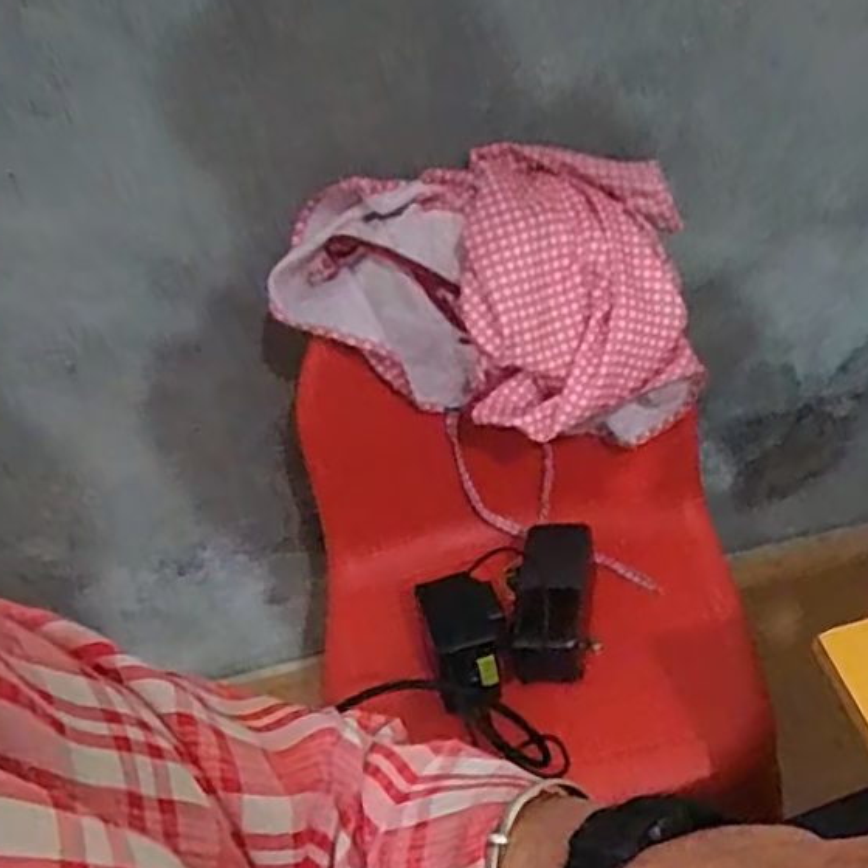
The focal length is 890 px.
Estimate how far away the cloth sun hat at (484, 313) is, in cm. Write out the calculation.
Edges: (267, 294), (683, 297)
Actual span: about 31.8 cm
Span in the image = sqrt((683 - 267)^2 + (297 - 294)^2) = 416 px
Depth = focal length * actual span / span in the image = 890 * 31.8 / 416 = 68.0 cm
